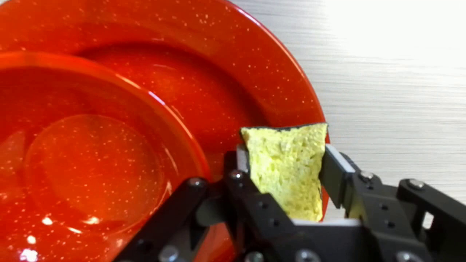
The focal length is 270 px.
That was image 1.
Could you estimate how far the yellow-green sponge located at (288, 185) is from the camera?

~15.4cm

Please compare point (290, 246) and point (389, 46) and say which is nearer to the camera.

Point (290, 246)

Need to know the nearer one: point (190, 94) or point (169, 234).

Point (169, 234)

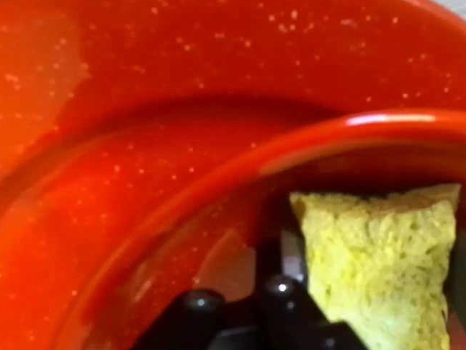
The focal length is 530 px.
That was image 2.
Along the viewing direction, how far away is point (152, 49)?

~13.9cm

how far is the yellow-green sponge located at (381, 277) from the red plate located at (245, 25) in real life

~7.9cm

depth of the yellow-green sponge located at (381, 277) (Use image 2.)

~14.9cm

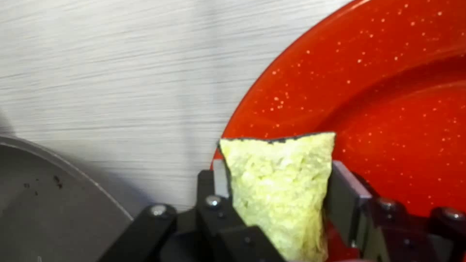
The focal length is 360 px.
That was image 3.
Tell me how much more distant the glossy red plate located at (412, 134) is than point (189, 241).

~4.7cm

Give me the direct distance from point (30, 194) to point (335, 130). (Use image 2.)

~8.8cm

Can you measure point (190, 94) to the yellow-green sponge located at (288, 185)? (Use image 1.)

~8.4cm

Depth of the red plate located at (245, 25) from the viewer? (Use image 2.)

~13.7cm

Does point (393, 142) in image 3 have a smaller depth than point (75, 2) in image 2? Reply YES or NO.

NO

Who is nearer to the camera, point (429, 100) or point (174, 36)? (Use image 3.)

Point (429, 100)

